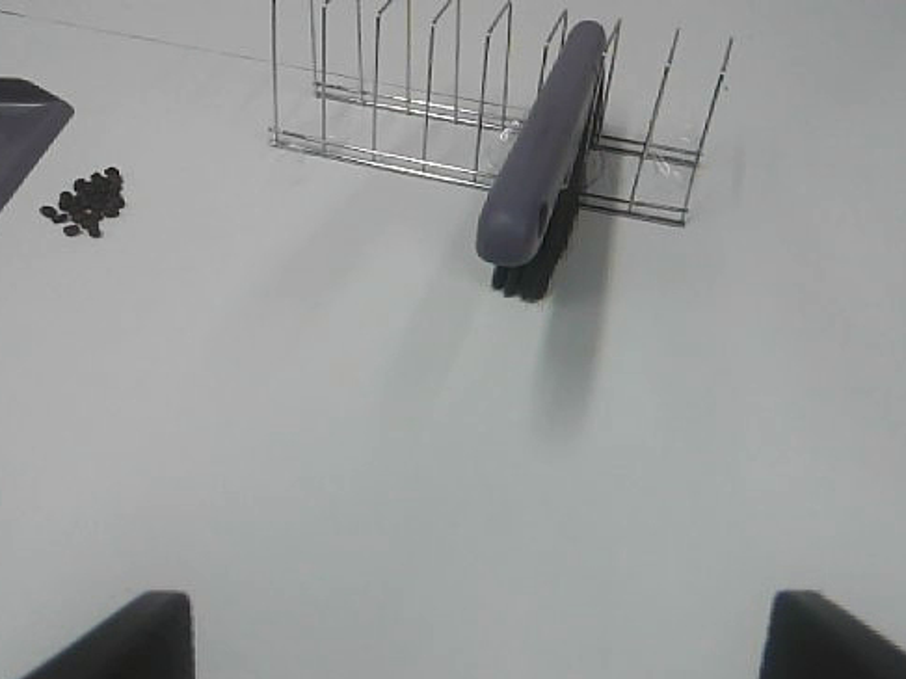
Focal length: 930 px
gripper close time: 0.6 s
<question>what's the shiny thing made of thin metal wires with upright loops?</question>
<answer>It's a metal wire rack.</answer>
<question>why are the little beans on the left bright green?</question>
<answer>They aren't, they're dark brown or black.</answer>
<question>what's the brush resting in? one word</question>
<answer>Rack</answer>
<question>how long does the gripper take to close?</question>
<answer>The gripper takes 0.6 s to close.</answer>
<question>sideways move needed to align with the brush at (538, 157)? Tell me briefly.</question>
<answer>36 mm to the right to line up with the brush at (538, 157).</answer>
